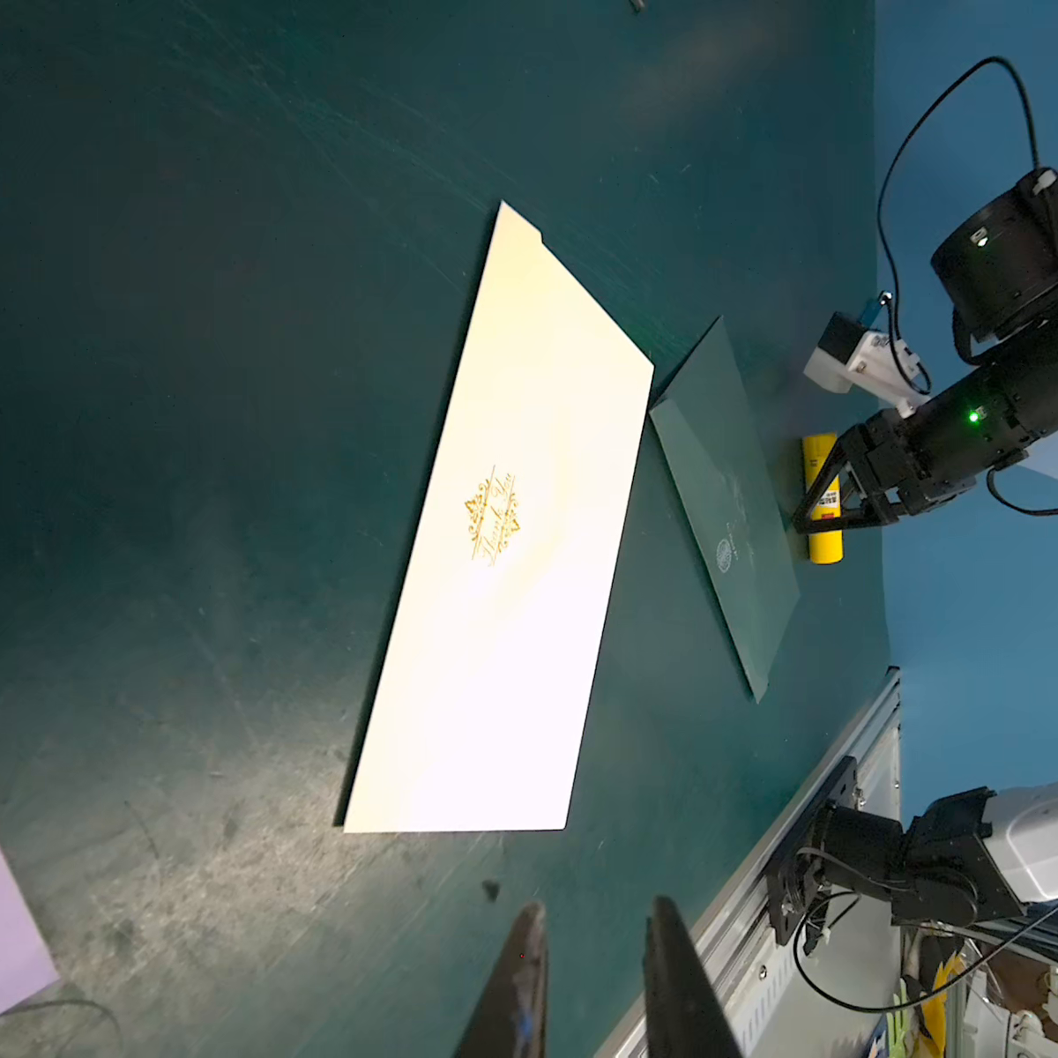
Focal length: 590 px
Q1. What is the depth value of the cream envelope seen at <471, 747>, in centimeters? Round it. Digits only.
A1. 22

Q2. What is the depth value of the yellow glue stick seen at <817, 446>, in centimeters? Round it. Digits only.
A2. 47

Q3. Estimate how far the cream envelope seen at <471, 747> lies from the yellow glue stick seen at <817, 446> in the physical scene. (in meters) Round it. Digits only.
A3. 0.36

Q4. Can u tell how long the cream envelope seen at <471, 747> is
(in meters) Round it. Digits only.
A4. 0.21

